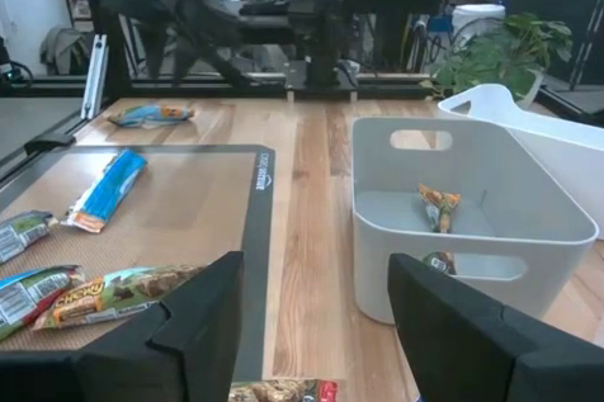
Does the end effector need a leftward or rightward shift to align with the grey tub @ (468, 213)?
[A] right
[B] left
[A]
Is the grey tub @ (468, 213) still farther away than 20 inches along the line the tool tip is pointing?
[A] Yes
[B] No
[B]
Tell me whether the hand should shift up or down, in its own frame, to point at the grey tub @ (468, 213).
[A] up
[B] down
[B]
